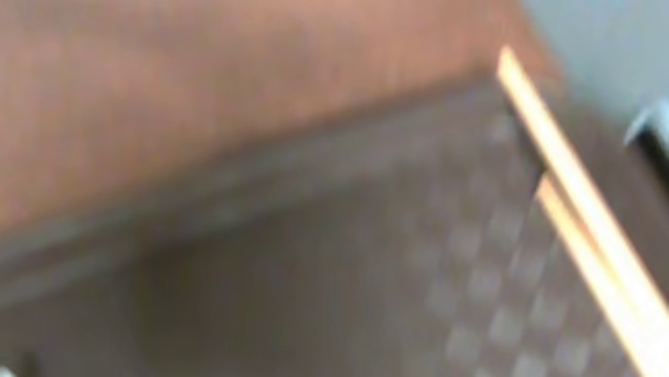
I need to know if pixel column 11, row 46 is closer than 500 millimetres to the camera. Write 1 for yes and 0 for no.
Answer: 1
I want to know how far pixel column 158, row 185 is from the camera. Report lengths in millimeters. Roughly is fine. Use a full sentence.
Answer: Looking through the camera, pixel column 158, row 185 is about 247 millimetres away.
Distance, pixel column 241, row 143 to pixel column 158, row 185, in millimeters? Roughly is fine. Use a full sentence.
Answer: The real-world distance between pixel column 241, row 143 and pixel column 158, row 185 is approximately 37 millimetres.
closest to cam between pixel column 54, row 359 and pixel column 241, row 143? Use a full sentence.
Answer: In the comparison between pixel column 54, row 359 and pixel column 241, row 143, the closer to the camera is pixel column 54, row 359.
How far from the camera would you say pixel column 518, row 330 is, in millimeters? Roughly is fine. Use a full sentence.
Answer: Relative to the camera, pixel column 518, row 330 sits at a depth of 240 millimetres.
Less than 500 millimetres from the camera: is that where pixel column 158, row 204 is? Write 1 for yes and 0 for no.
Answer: 1
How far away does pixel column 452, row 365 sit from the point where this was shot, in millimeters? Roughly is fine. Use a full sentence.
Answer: Pixel column 452, row 365 has a depth from the camera of 232 millimetres.
